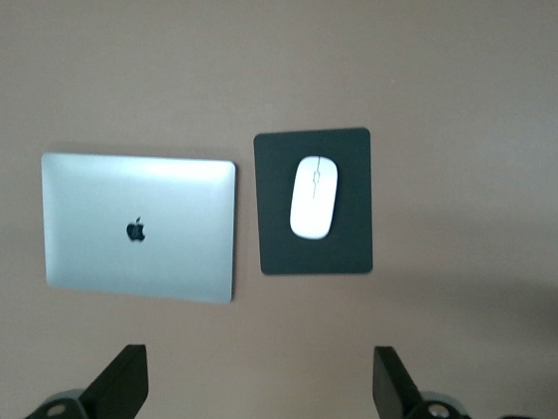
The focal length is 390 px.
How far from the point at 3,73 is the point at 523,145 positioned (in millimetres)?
761

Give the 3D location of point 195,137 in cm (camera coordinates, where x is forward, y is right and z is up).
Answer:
(56.5, -12.2, 10.4)

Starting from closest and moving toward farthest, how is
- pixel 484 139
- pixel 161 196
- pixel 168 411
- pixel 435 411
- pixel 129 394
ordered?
pixel 435 411 → pixel 129 394 → pixel 484 139 → pixel 161 196 → pixel 168 411

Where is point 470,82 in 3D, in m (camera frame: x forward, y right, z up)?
(0.512, 0.255, 0.169)

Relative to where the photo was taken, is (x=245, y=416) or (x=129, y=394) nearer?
(x=129, y=394)

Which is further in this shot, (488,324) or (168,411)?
(168,411)

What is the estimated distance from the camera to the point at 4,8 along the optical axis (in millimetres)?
580

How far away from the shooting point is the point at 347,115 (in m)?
0.535

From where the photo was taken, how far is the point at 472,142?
519 mm

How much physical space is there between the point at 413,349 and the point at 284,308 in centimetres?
20.1

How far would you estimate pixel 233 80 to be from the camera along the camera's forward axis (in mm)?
549

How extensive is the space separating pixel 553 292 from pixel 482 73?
1.044ft

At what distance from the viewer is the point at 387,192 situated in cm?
54.0

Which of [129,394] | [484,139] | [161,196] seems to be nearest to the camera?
[129,394]

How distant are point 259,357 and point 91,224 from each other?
0.330 metres

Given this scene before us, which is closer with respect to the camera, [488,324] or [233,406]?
[488,324]

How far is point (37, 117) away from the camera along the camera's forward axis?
59.1 cm

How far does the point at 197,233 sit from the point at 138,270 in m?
0.113

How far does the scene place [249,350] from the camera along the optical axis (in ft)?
1.937

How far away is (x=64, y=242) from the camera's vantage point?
600 mm

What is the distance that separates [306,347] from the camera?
579mm

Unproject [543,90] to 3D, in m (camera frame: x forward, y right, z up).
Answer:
(0.502, 0.348, 0.156)

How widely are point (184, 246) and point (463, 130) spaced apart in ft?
1.402
